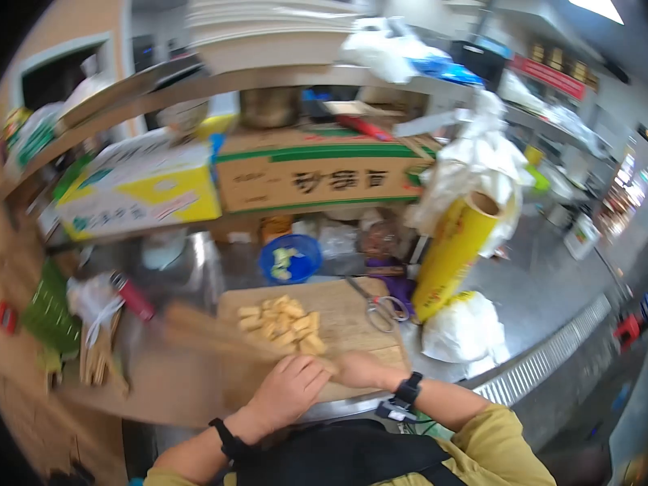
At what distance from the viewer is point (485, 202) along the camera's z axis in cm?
37.9

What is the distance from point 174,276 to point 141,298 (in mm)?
147

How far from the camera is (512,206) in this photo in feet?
1.50

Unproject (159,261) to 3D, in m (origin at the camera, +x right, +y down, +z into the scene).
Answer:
(-0.558, 0.058, 0.710)

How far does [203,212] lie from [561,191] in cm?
142.1

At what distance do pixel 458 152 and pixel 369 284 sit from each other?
437mm

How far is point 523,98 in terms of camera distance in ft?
1.32

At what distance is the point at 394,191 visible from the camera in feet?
1.76

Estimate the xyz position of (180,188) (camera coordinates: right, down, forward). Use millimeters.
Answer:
(-281, -107, 420)

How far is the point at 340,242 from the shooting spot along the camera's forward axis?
819mm

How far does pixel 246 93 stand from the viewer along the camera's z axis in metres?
0.49

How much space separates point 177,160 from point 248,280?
0.52 meters

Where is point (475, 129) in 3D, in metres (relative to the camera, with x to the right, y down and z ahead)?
(0.303, -0.236, 0.400)

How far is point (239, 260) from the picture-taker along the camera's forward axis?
0.86 metres

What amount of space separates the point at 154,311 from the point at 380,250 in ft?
2.40

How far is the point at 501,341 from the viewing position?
514 mm

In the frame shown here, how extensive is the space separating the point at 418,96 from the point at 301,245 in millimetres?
614

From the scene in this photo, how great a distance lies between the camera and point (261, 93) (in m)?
0.48
